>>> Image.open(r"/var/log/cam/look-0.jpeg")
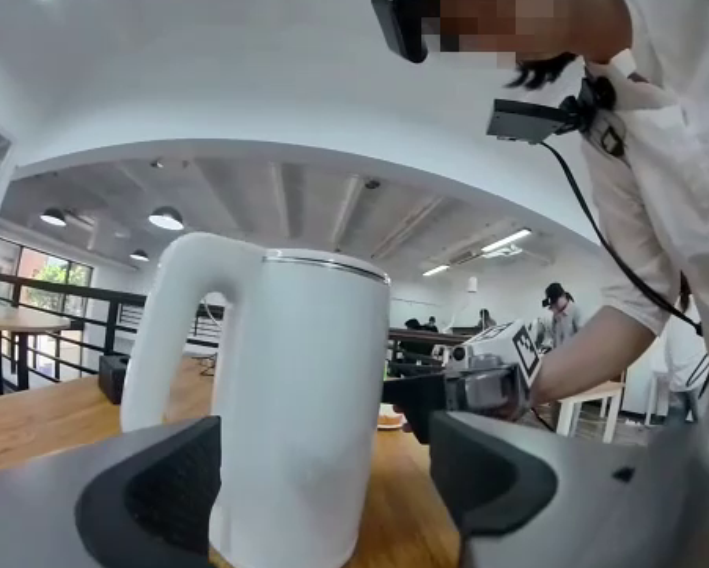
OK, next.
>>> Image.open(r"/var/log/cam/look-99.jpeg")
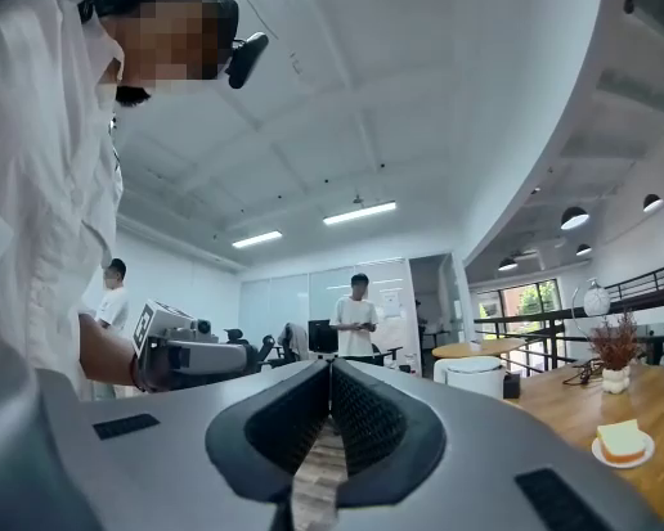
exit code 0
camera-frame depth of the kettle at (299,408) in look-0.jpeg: 0.14 m.
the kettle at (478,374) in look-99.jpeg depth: 0.33 m.
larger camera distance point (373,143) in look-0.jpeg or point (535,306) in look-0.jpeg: Point (535,306) in look-0.jpeg.
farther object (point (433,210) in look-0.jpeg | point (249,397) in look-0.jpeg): Point (433,210) in look-0.jpeg.
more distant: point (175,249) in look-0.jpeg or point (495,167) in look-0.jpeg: Point (495,167) in look-0.jpeg.
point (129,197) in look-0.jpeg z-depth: 3.93 m.
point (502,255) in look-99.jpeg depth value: 4.95 m.
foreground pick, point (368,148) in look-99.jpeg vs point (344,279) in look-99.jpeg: Point (368,148) in look-99.jpeg.
